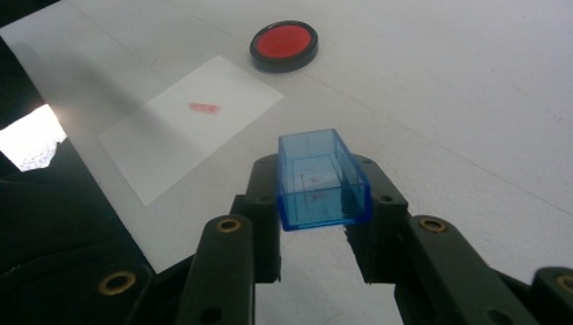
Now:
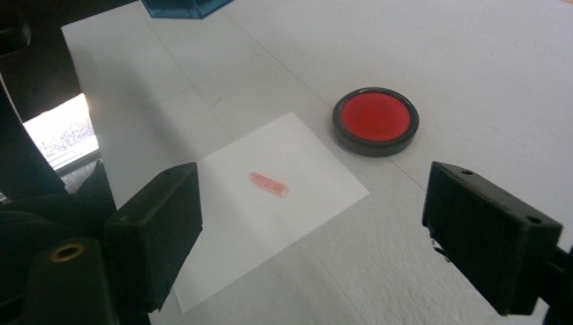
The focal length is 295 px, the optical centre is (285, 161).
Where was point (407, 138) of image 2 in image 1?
[310, 51]
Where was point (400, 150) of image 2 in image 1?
[306, 64]
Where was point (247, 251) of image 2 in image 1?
[192, 155]
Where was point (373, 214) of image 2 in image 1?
[287, 109]
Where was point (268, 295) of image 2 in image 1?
[211, 179]
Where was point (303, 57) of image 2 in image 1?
[224, 14]
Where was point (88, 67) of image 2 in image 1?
[31, 57]
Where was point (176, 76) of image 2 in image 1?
[115, 49]
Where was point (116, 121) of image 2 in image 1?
[67, 92]
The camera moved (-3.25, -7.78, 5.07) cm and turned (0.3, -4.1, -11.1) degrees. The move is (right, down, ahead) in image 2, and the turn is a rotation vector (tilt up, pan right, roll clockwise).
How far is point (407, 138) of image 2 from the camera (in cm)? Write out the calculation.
In image 1: (310, 51)
Lens distortion: small
With the camera's turn undone = (310, 51) rotated by (-0.3, 4.1, 11.1) degrees = (352, 61)
Disparity in y = 61 - 138 = -77 px
Pixels from centre = 61 - 161 = -100 px
Depth = (focal length · move down - pixels from centre · move ahead) / disparity = (295 · (-7.78) - (-100) · 5.07) / (-77) = (-2295.1 - (-507)) / (-77) = -1788.1 / (-77) = 23.2 cm
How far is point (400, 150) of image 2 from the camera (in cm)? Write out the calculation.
In image 1: (306, 64)
Lens distortion: small
With the camera's turn undone = (306, 64) rotated by (-0.3, 4.1, 11.1) degrees = (346, 73)
Disparity in y = 73 - 150 = -77 px
Pixels from centre = 73 - 161 = -88 px
Depth = (focal length · move down - pixels from centre · move ahead) / disparity = (295 · (-7.78) - (-88) · 5.07) / (-77) = (-2295.1 - (-446.16)) / (-77) = -1848.94 / (-77) = 24.0 cm
